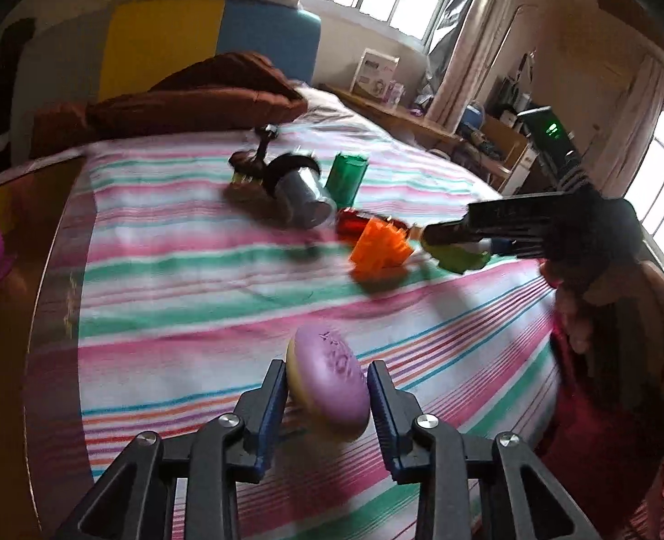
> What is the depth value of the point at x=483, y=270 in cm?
30.2 cm.
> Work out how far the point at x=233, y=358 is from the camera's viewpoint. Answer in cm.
13.8 cm.
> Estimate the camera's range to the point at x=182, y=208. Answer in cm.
21.8 cm.
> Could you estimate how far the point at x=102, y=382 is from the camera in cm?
9.8 cm.
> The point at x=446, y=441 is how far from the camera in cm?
5.9 cm.
